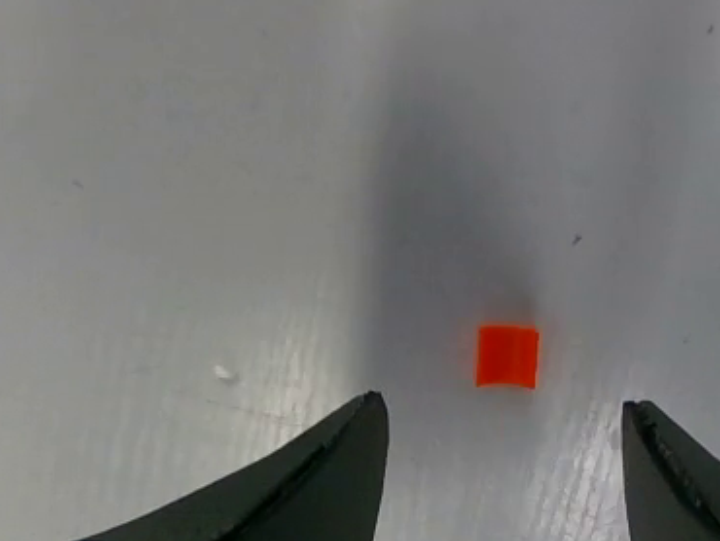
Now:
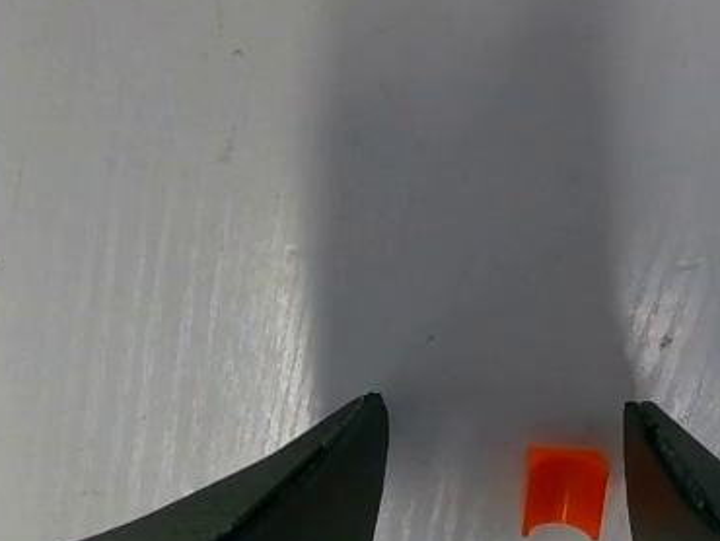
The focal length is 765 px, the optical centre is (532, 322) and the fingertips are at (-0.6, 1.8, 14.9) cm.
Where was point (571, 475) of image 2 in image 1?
[513, 346]
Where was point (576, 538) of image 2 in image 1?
[519, 391]
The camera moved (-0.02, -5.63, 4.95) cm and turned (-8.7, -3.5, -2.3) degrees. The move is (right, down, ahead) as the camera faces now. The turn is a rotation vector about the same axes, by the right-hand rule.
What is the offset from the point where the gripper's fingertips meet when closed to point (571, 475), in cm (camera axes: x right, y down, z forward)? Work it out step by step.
Same point in image 1: (513, 346)
Lens distortion: small
With the camera's turn undone = (513, 346) rotated by (8.7, 3.5, 2.3) degrees = (561, 230)
Parallax in y = 230 - 475 = -245 px
Pixels from centre = 230 - 322 = -92 px
Depth = (focal length · move down - pixels from centre · move ahead) / parallax = (765 · (-5.63) - (-92) · 4.95) / (-245) = (-4306.95 - (-455.4)) / (-245) = -3851.55 / (-245) = 15.7 cm
Right of the camera = (x - centre x) · depth / focal length = (571 - 532) · 15.7 / 765 = 0.8 cm
Down from the camera = (y - centre y) · depth / focal length = (475 - 322) · 15.7 / 765 = 3.1 cm
From the fingertips = (right, down, depth) - fingertips = (0.8, 3.1, 15.7) - (-0.6, 1.8, 14.9) = (1.4, 1.3, 0.8) cm
Between the fingers? maybe
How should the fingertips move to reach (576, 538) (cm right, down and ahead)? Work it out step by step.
Same point in image 1: (519, 391)
Lens distortion: small
With the camera's turn undone = (519, 391) rotated by (8.7, 3.5, 2.3) degrees = (565, 275)
Parallax in y = 275 - 538 = -263 px
Pixels from centre = 275 - 322 = -47 px
Depth = (focal length · move down - pixels from centre · move ahead) / parallax = (765 · (-5.63) - (-47) · 4.95) / (-263) = (-4306.95 - (-232.65)) / (-263) = -4074.3 / (-263) = 15.5 cm
Right of the camera = (x - centre x) · depth / focal length = (576 - 532) · 15.5 / 765 = 0.9 cm
Down from the camera = (y - centre y) · depth / focal length = (538 - 322) · 15.5 / 765 = 4.4 cm
From the fingertips = (right, down, depth) - fingertips = (0.9, 4.4, 15.5) - (-0.6, 1.8, 14.9) = (1.5, 2.6, 0.6) cm
Between the fingers? no
